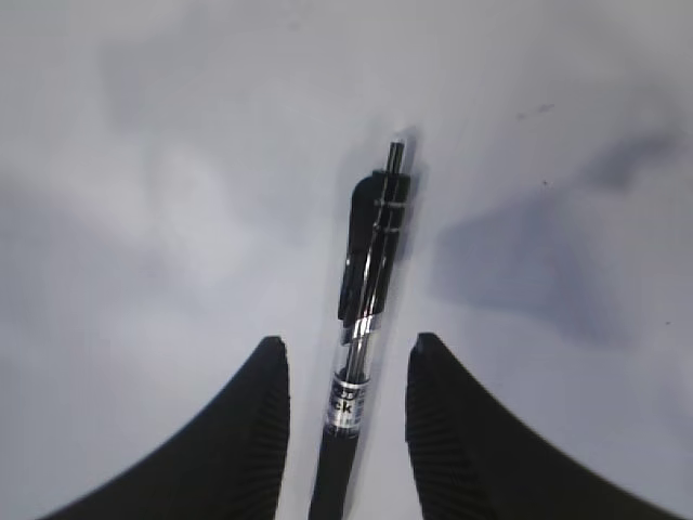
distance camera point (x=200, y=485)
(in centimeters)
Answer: 6.6cm
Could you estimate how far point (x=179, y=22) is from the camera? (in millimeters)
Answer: 164mm
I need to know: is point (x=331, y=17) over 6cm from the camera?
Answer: yes
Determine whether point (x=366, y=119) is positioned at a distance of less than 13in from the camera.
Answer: yes
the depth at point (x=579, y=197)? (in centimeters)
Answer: 14.9cm
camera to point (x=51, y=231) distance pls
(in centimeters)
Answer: 19.0cm
